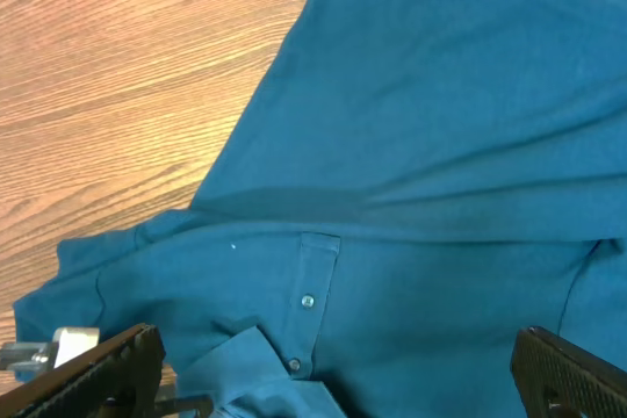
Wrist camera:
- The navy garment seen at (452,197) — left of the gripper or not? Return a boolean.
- false
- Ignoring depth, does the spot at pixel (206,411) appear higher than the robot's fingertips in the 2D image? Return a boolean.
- false
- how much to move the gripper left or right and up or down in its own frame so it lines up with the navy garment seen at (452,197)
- right 102 millimeters; down 61 millimeters
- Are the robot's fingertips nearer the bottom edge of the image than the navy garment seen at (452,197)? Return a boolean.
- true
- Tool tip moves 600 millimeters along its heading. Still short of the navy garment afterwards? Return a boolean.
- false
